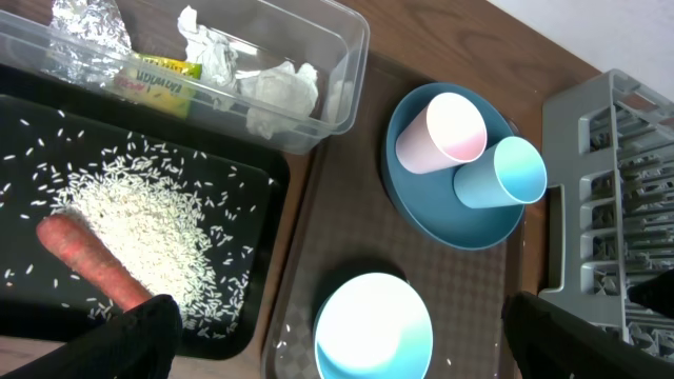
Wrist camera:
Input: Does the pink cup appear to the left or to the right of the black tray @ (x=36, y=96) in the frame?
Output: right
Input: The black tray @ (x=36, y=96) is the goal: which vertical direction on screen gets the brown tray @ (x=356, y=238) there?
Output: up
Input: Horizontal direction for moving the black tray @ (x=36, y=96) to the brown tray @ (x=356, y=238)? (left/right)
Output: right
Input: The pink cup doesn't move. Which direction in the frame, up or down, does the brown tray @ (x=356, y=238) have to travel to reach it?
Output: up
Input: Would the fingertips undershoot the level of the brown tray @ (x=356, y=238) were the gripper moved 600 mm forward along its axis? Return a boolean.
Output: false
